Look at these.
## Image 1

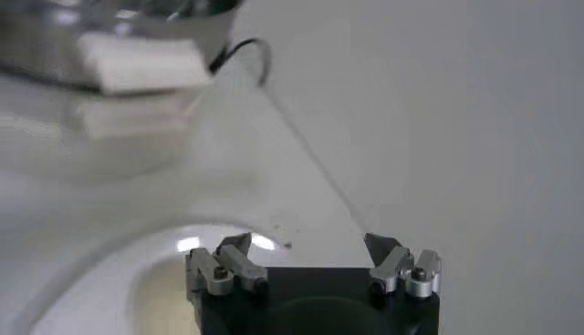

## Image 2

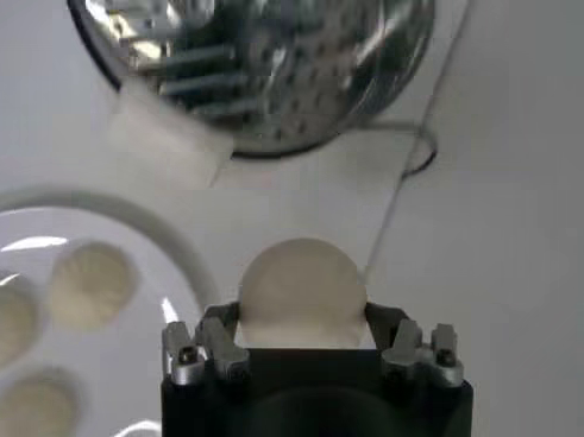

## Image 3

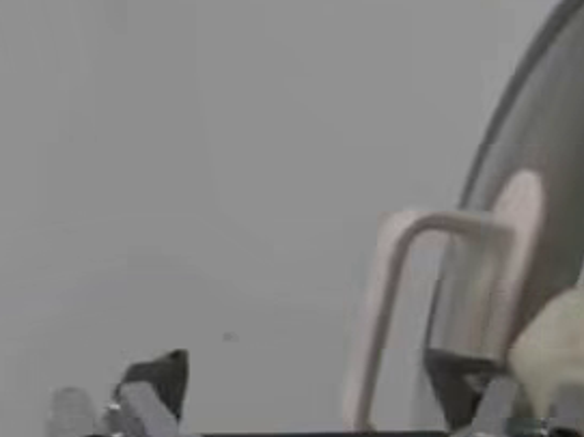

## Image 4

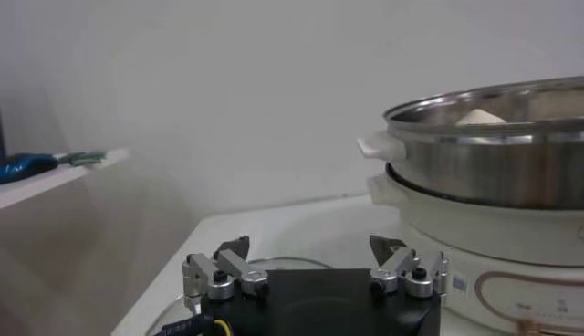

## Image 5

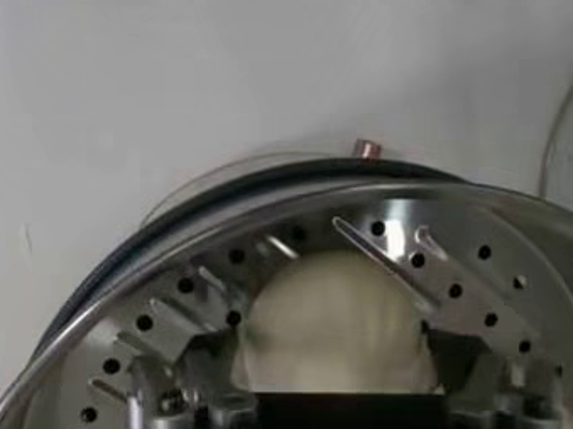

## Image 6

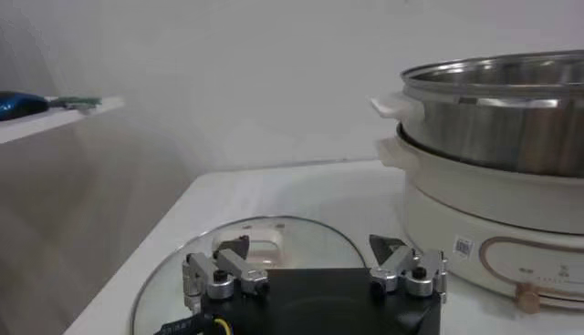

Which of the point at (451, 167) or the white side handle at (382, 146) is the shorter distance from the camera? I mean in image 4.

the point at (451, 167)

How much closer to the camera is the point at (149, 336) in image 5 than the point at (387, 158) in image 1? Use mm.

256 mm

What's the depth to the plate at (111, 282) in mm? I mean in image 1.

about 273 mm

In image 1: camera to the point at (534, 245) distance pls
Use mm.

about 341 mm

